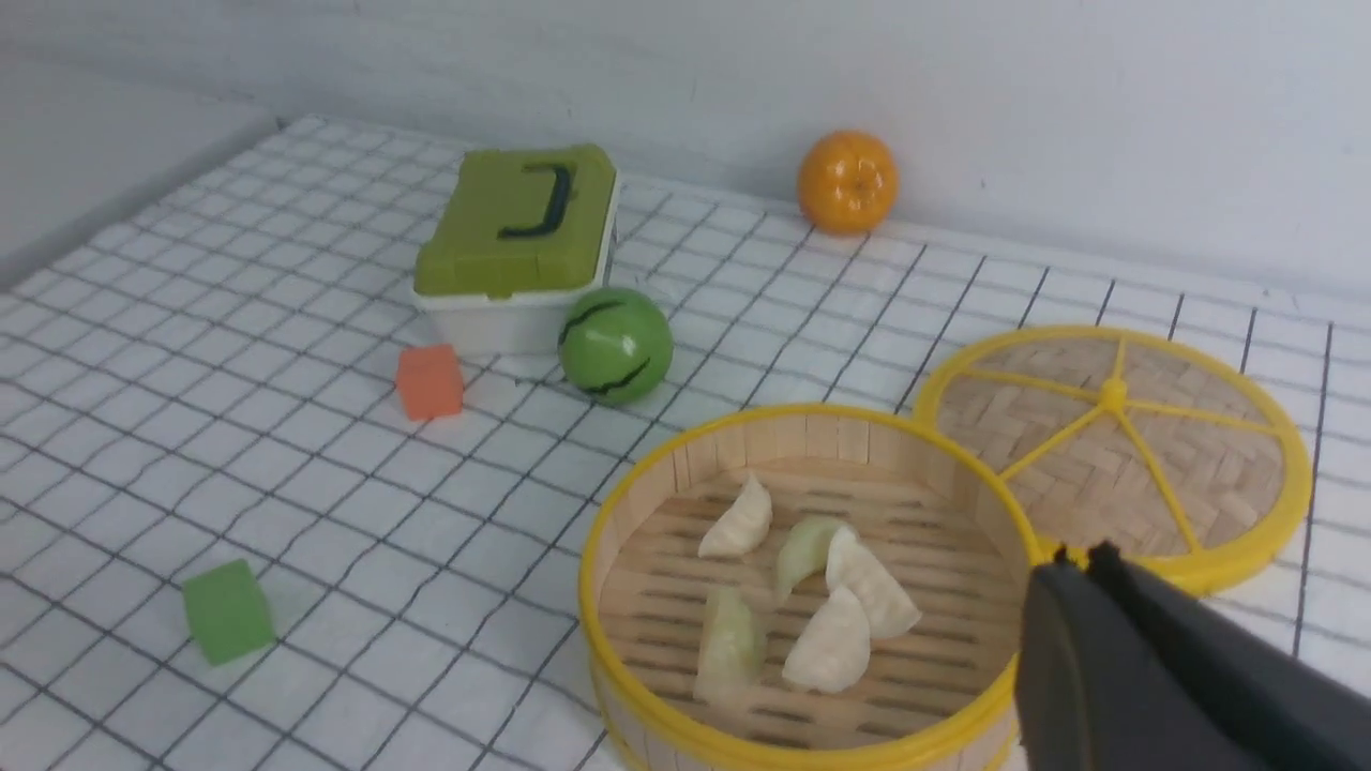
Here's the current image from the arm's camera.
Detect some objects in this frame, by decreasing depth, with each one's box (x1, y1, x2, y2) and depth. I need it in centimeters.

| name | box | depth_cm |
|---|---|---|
| orange ball | [798, 131, 900, 236] | 77.0 |
| green lidded box | [412, 145, 619, 356] | 69.0 |
| green ball | [558, 288, 674, 405] | 62.6 |
| yellow bamboo steamer lid | [915, 327, 1312, 594] | 55.4 |
| white dumpling | [697, 472, 772, 558] | 53.0 |
| green cube | [182, 559, 275, 666] | 51.7 |
| white dumpling | [775, 515, 848, 603] | 51.0 |
| white dumpling | [693, 587, 766, 707] | 47.5 |
| white dumpling | [825, 529, 921, 639] | 47.2 |
| white dumpling | [782, 587, 871, 694] | 45.2 |
| yellow bamboo steamer basket | [578, 404, 1041, 771] | 44.9 |

